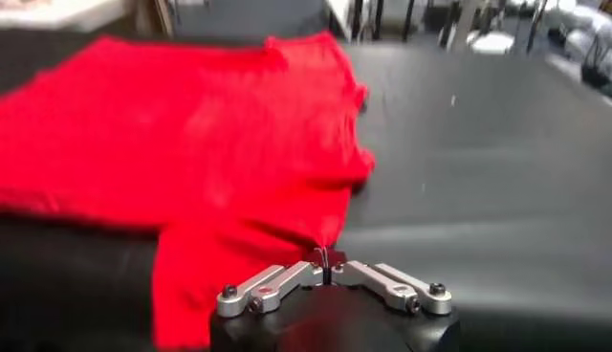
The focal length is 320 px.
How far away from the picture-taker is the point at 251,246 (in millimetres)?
217
